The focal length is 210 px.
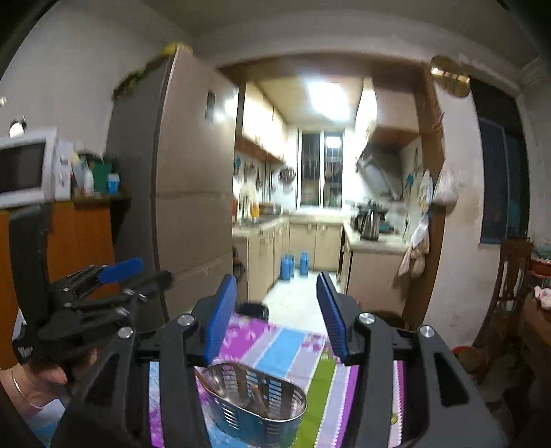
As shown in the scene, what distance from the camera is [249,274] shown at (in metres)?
1.771

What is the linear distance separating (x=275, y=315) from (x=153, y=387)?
1.707 metres

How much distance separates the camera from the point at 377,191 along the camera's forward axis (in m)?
2.409

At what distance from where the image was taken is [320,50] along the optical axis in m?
1.053

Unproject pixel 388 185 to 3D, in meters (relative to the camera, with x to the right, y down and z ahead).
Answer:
(1.121, -0.430, 1.883)

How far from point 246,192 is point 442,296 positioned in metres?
2.531

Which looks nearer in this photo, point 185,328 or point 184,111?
point 185,328

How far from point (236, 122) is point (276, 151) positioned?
1.072 m

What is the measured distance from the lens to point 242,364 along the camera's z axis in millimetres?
266

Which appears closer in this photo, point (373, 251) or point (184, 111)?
point (184, 111)

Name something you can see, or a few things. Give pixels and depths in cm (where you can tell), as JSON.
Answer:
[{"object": "slotted metal utensil holder", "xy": [255, 400]}, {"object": "tall fridge", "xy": [193, 193], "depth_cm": 92.0}, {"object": "orange cabinet", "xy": [79, 238]}, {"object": "flowered striped tablecloth", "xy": [282, 348], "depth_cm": 48.1}, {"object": "kitchen doorway", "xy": [310, 241], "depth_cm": 304.1}, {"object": "microwave", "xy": [24, 169]}]

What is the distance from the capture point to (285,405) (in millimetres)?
241

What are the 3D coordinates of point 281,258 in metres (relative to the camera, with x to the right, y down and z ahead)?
(0.067, 0.405, 2.796)

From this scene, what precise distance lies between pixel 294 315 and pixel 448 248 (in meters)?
1.478

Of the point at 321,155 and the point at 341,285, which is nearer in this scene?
the point at 341,285

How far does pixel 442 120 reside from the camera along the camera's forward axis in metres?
0.901

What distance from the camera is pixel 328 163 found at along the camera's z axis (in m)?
3.374

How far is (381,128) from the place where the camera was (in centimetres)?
134.3
